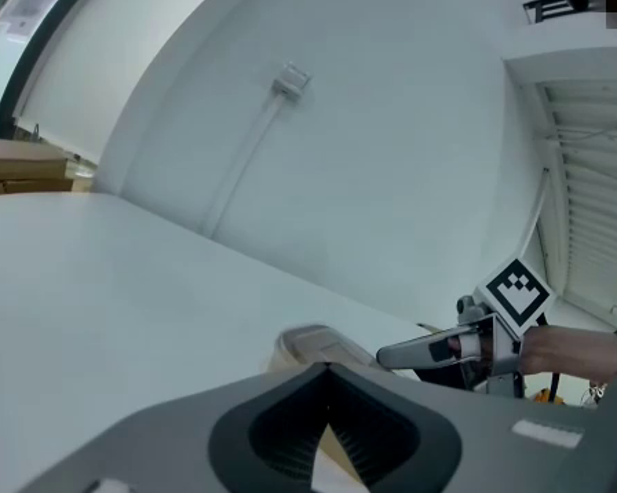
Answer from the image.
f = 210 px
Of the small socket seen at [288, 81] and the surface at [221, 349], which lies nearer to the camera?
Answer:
The surface at [221, 349].
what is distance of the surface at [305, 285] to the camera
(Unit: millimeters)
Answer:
Roughly 580 millimeters.
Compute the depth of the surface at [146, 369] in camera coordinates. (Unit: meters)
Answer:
Roughly 0.162 meters.
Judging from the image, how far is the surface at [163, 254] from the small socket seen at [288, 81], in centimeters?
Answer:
Roughly 53.9 centimeters.
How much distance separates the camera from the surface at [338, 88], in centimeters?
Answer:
Roughly 56.3 centimeters.
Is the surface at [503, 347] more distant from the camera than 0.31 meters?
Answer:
No.
